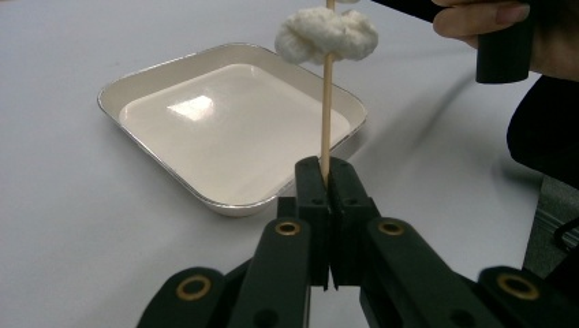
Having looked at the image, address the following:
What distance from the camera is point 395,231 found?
0.226ft

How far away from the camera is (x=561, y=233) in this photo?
93.7cm

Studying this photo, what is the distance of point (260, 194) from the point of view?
0.18m

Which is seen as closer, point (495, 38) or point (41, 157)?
point (495, 38)

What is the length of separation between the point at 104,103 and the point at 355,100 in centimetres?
18.0

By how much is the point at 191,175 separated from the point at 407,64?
0.28 metres

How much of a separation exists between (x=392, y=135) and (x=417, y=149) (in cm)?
2.2

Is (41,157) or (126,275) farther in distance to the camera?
(41,157)

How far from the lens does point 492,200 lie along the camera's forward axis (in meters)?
0.20

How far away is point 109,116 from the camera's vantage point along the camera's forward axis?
181 millimetres

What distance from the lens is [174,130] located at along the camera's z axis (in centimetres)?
20.4

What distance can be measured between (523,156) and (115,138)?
0.28 metres

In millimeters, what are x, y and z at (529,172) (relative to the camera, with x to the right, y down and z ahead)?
(188, 7, 228)

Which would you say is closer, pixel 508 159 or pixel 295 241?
pixel 295 241

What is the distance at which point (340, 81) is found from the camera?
29.0cm

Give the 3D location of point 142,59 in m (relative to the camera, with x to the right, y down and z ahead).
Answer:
(-0.133, -0.095, 0.268)

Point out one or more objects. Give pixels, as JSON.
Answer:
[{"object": "thin wooden skewer", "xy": [327, 103]}]

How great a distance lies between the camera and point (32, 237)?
0.14 meters
